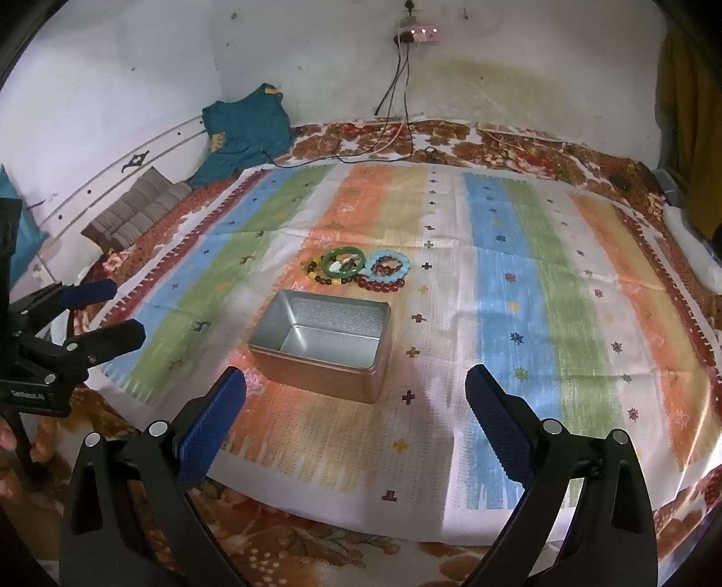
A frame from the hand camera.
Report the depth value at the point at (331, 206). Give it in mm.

That's 607 millimetres.

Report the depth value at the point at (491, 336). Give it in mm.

That's 332 millimetres.

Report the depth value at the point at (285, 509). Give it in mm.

That's 193 millimetres.

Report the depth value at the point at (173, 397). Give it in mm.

That's 285 millimetres.

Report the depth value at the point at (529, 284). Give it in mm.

That's 389 millimetres.

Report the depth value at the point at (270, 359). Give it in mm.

That's 276 millimetres.

